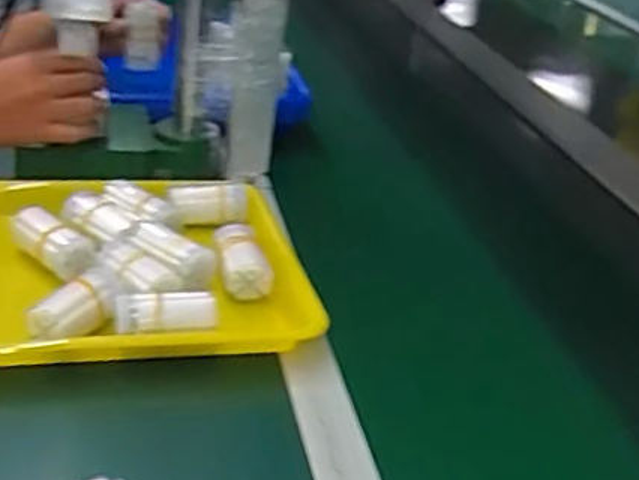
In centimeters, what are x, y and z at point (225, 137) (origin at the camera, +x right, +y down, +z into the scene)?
(-9.8, -10.6, 86.9)

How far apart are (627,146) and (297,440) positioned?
1589 mm

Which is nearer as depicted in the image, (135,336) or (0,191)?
(135,336)

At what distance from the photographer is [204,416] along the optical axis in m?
0.58

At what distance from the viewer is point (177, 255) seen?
0.64 meters

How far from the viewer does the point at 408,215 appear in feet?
3.99

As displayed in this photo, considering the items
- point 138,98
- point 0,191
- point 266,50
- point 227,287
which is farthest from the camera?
point 138,98

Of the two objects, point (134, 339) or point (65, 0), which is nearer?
point (134, 339)

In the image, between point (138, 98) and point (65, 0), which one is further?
point (138, 98)

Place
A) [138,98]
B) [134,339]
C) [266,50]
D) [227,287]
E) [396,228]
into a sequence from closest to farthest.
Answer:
1. [134,339]
2. [227,287]
3. [266,50]
4. [138,98]
5. [396,228]

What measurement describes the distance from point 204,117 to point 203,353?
1.116ft

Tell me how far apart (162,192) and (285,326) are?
219 mm

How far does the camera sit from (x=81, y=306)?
1.847ft

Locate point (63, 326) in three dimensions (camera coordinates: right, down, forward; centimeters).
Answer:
(-17.4, 5.8, 55.6)

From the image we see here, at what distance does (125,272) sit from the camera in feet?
2.01

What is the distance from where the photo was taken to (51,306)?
559 millimetres

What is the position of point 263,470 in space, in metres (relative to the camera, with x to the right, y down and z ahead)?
(-0.041, 0.165, 0.596)

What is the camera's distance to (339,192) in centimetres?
116.6

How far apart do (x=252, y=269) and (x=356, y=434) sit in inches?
5.70

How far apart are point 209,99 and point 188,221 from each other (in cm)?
16.5

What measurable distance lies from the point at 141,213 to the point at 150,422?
0.20 m

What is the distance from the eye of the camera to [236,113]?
2.752ft

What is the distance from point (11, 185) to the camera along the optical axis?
721 millimetres
